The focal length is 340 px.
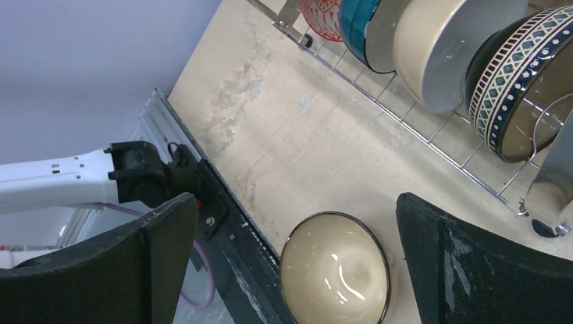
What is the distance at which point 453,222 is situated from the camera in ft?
0.339

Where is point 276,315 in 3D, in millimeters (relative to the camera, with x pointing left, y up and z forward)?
(13, -200, 439)

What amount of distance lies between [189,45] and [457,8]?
63.8 centimetres

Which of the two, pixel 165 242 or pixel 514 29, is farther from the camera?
pixel 514 29

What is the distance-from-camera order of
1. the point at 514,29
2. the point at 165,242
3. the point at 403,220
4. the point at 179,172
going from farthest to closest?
1. the point at 179,172
2. the point at 514,29
3. the point at 403,220
4. the point at 165,242

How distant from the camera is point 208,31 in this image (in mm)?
692

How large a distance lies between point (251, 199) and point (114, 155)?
0.205m

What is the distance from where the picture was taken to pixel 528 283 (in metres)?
0.062

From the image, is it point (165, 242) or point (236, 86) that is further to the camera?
point (236, 86)

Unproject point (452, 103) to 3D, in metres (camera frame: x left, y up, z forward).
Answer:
(-0.143, 0.050, 0.285)

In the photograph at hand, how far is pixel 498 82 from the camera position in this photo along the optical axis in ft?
0.671

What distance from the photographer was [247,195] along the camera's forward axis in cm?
52.4

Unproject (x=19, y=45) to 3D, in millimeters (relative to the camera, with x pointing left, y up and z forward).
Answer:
(454, 197, 590)

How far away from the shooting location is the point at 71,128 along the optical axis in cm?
72.0

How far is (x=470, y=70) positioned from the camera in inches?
9.37

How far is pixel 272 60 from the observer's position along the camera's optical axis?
0.550 m

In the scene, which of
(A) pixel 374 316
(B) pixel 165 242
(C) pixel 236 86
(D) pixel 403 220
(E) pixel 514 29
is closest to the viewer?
(B) pixel 165 242

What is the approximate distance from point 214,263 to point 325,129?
0.894 feet

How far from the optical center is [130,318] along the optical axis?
92mm

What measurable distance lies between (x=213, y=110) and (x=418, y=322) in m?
0.471

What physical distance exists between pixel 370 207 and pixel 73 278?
351 mm

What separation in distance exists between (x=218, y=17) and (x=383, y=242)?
54.3 centimetres
